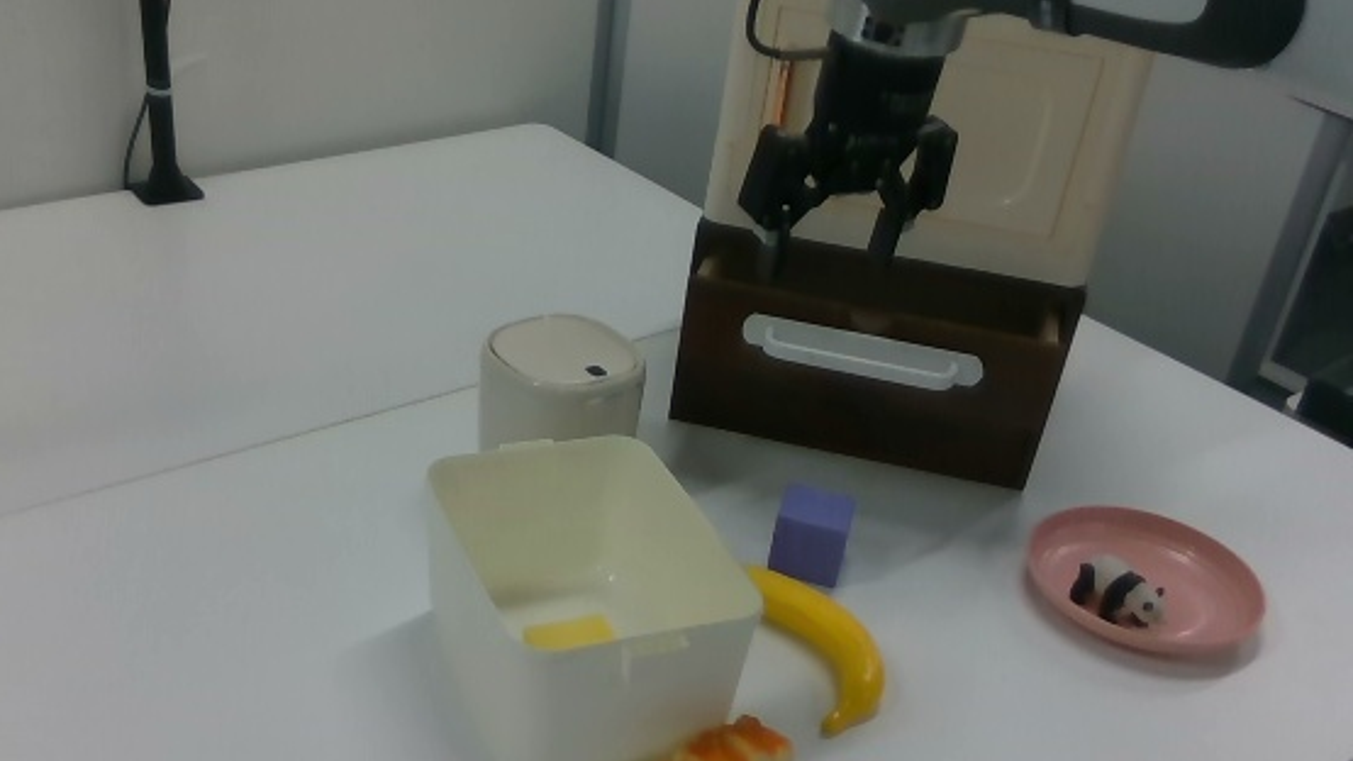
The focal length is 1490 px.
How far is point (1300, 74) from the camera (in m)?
0.66
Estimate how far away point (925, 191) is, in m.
1.03
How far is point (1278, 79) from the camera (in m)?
0.66
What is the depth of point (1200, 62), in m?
0.67
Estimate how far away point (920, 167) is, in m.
1.03
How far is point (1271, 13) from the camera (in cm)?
63.8
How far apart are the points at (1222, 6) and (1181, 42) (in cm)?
2.5
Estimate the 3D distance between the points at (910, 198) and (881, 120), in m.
0.10
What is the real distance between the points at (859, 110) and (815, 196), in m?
0.07
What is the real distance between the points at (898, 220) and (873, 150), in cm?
7.0
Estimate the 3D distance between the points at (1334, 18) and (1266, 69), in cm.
3.4
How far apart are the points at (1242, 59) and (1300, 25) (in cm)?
2.7
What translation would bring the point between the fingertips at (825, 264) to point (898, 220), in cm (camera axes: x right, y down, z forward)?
4.9, -2.9, -1.0
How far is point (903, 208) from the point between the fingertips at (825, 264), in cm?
6.5
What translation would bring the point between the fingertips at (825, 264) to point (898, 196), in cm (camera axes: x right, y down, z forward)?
4.3, -4.1, -3.6
